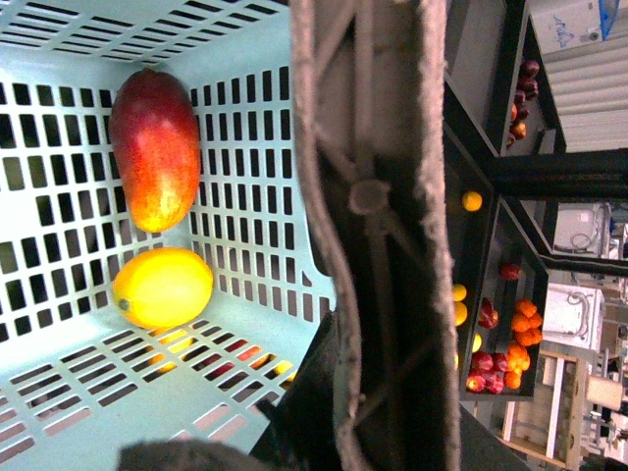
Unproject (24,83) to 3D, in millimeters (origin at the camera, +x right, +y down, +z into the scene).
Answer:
(-184, -100, 248)

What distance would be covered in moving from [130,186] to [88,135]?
5.1 centimetres

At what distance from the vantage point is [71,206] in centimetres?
28.6

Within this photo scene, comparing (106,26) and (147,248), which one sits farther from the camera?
(147,248)

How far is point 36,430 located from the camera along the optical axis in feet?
0.730

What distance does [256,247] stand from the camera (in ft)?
1.024

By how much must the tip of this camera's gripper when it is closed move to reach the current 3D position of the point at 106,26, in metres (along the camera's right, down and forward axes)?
(-0.124, -0.136, 0.111)

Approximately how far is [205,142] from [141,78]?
6.3 centimetres

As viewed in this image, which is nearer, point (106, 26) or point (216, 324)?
point (106, 26)

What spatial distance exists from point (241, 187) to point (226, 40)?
0.102 metres

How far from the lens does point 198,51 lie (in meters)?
0.273

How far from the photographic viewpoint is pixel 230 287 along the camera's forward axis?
0.340 metres

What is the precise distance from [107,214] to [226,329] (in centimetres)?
12.9

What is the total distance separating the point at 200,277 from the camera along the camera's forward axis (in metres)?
0.321

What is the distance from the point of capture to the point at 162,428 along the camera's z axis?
0.749ft

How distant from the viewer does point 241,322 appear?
322mm

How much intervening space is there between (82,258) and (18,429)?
117 mm

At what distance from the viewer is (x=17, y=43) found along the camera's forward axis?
228 millimetres

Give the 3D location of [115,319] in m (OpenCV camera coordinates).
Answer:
(-0.161, 0.064, 0.316)

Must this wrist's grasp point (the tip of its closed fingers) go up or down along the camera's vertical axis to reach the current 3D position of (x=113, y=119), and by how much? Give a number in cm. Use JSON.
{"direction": "up", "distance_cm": 10.0}

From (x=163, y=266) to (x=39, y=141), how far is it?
11.6 cm

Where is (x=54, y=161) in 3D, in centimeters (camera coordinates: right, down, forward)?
(-18.2, -5.5, 27.2)

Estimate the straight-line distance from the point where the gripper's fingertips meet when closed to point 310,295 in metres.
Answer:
0.193

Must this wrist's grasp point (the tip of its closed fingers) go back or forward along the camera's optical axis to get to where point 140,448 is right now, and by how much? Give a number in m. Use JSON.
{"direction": "back", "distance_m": 0.051}
